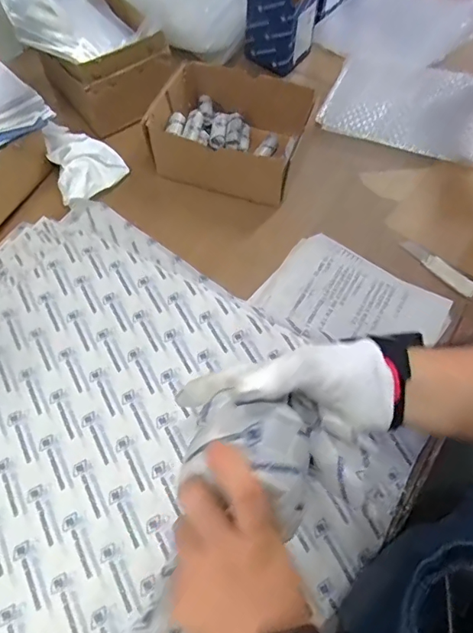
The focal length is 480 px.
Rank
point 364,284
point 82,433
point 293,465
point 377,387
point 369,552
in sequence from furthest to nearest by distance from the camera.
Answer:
point 364,284, point 82,433, point 369,552, point 377,387, point 293,465

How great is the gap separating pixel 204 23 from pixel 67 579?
0.833 m

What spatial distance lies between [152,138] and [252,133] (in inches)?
7.25

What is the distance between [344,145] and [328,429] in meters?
0.517

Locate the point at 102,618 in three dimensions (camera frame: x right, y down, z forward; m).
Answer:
(-0.114, 0.255, 0.407)

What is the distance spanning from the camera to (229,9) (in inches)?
31.53

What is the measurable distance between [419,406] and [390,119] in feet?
1.834

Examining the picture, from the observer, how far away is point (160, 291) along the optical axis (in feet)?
1.890

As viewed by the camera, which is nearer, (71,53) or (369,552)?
(369,552)

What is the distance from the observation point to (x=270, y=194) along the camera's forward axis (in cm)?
64.4

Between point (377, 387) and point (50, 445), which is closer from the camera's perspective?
point (377, 387)

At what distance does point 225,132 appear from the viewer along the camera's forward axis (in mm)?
701

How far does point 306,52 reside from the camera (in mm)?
843

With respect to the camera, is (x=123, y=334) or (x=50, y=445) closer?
(x=50, y=445)

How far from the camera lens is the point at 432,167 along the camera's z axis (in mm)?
689

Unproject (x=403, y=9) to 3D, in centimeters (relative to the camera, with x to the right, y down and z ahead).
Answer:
(35.4, -64.8, 100.6)

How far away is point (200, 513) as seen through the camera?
27.6cm

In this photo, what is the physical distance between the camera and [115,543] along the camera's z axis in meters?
0.437

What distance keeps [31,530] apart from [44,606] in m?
0.065

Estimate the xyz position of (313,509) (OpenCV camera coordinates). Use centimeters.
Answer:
(7.2, 18.0, 44.9)

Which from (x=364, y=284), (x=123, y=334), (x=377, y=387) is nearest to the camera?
(x=377, y=387)

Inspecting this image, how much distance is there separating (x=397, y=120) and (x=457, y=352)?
0.536 meters

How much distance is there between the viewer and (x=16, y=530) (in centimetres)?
44.2
